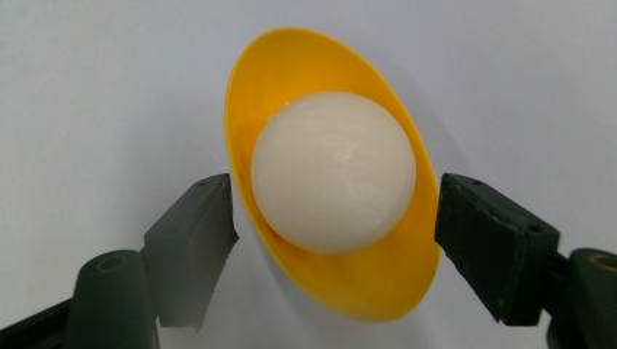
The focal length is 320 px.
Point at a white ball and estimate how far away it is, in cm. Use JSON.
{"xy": [333, 178], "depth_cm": 11.7}
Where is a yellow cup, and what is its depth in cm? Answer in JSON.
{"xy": [364, 291], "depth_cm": 12.8}
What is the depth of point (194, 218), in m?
0.073
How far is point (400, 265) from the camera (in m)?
0.128
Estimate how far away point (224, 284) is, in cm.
17.6
